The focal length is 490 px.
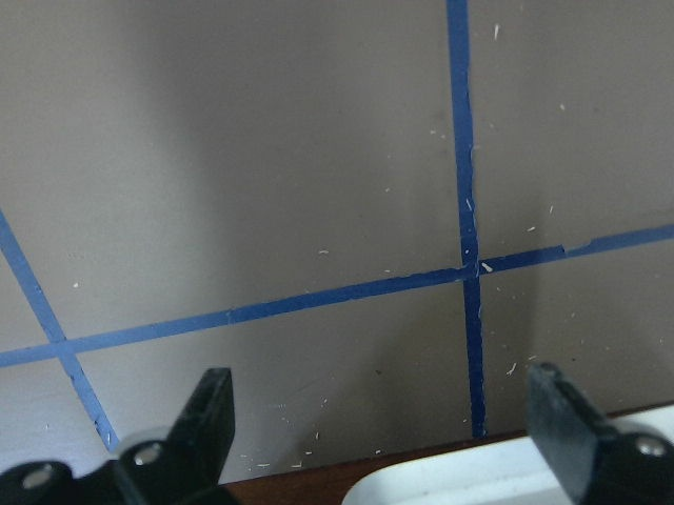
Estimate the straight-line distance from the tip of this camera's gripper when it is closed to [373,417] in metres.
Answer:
0.181

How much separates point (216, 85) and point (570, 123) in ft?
0.576

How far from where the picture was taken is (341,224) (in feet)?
0.864

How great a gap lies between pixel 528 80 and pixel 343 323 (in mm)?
163

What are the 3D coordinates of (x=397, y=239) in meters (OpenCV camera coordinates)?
(0.029, -0.006, 0.270)

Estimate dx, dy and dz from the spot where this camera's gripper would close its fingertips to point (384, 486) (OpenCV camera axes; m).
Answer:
(0.003, 0.046, 0.018)

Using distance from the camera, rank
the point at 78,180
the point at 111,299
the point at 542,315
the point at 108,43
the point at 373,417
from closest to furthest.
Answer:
the point at 108,43 → the point at 78,180 → the point at 111,299 → the point at 542,315 → the point at 373,417

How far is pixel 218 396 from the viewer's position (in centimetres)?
12.9

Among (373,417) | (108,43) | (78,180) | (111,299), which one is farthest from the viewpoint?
(373,417)

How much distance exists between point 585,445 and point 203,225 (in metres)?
0.204

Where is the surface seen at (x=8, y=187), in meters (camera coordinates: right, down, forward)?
(-0.165, -0.031, 0.240)

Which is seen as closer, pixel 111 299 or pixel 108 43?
pixel 108 43

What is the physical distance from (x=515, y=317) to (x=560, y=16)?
0.166m

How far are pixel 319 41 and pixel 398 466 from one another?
0.182m

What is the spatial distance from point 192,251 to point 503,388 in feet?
0.709

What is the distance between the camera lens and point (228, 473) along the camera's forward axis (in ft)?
1.106

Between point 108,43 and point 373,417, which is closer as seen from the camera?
point 108,43

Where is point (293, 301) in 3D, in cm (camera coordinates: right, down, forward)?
(-3.0, 2.9, 28.2)

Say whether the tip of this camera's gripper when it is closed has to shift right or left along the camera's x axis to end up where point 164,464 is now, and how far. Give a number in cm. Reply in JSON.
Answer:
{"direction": "left", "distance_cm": 4.6}

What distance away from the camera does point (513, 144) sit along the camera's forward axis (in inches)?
9.92

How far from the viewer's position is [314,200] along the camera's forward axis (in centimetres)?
25.6

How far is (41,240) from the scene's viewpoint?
253 millimetres

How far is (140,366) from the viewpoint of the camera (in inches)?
11.52

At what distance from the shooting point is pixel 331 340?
0.296 meters

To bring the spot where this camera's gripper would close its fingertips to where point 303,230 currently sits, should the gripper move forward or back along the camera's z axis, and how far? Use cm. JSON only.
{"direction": "forward", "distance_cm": 10.4}

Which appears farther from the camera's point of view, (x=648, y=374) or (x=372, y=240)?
(x=648, y=374)

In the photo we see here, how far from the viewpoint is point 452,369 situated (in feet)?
1.030
